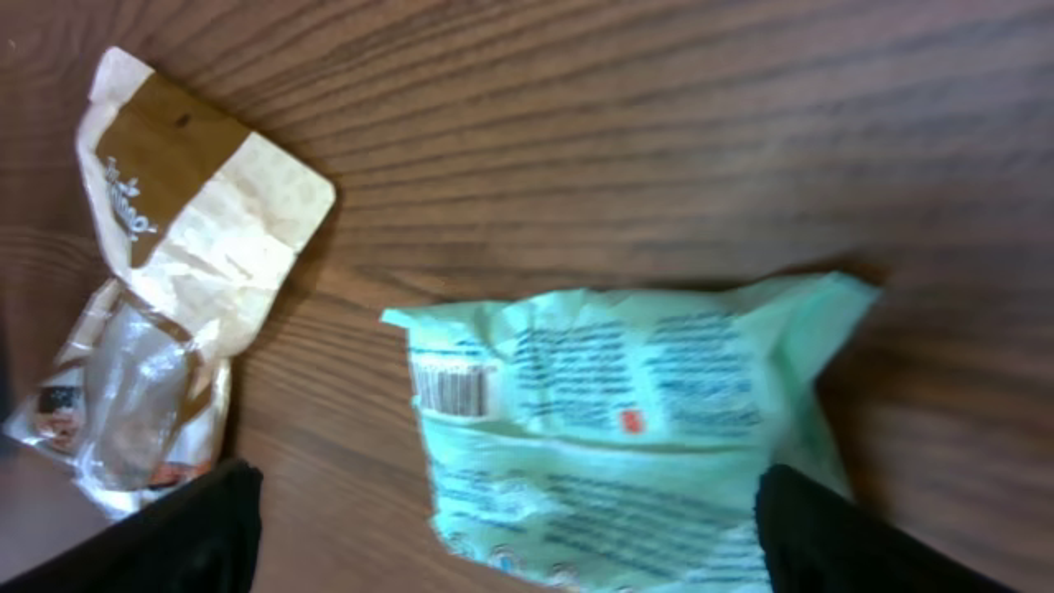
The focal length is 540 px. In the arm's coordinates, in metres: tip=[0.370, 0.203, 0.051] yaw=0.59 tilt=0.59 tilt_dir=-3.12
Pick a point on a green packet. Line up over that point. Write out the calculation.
Green packet: pixel (613, 402)
Spot straight below the gripper: (597, 426)
Gap right in the image ~ 0.004 m
Gap up in the image ~ 0.007 m
Image right, in the arm's axes = (cos(yaw), sin(yaw)) = (cos(0.59), sin(0.59)) = (0.831, 0.556)
Image up, in the arm's axes = (-sin(yaw), cos(yaw)) = (-0.556, 0.831)
Move = gap right * image right + gap up * image up = 0.004 * (0.831, 0.556) + 0.007 * (-0.556, 0.831) = (-0.001, 0.008) m
Goal = tip + move = (0.370, 0.203) + (-0.001, 0.008) = (0.369, 0.211) m
Distance to move = sqrt((-0.001)**2 + 0.008**2) = 0.008 m
Lined up already (within 0.02 m)? 0.008 < 0.02, so yes
